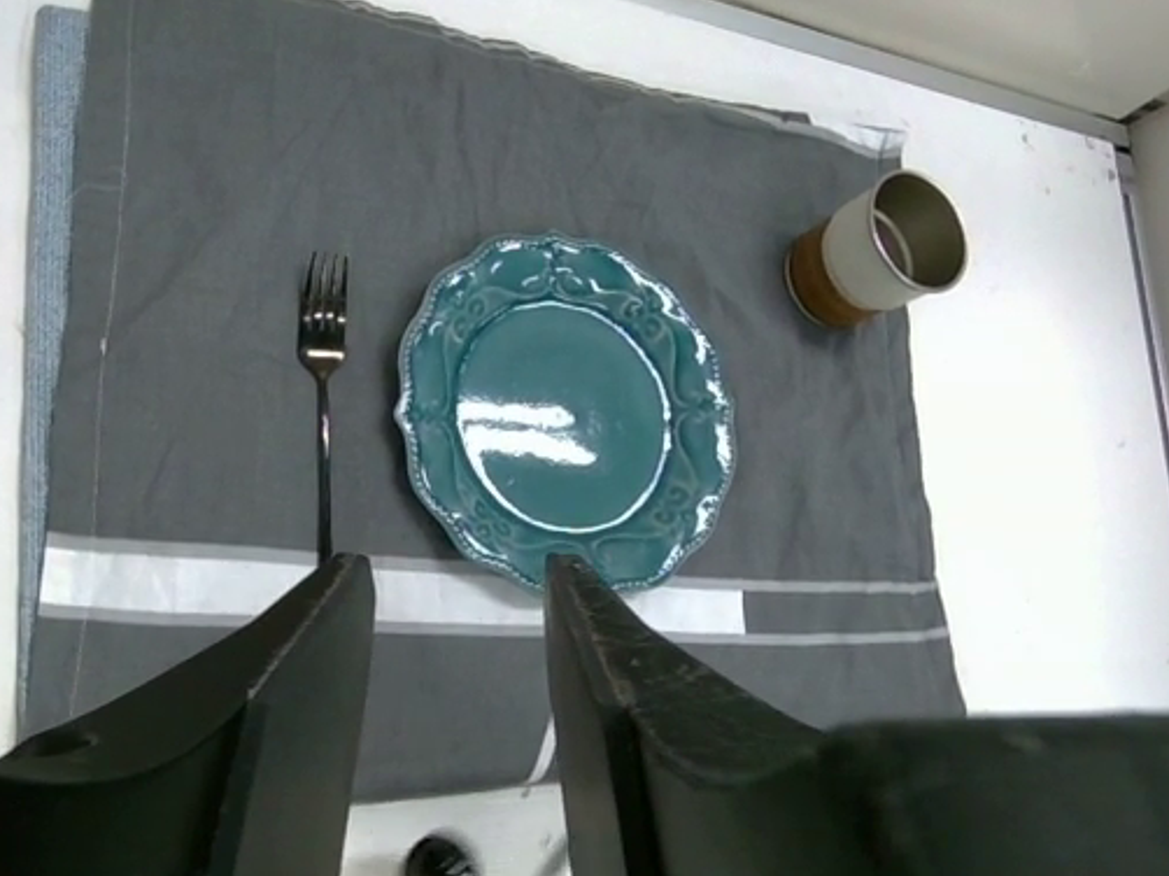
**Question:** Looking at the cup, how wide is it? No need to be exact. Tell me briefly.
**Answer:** Maybe 0.07 m.

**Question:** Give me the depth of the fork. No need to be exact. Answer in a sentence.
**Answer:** That's 0.47 m.

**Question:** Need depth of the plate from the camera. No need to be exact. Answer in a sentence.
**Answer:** I'd estimate 0.51 m.

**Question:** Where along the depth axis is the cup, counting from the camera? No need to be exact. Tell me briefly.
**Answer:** About 0.57 m from the camera.

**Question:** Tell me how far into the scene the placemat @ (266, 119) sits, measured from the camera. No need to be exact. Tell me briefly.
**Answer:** Depth: 0.47 m.

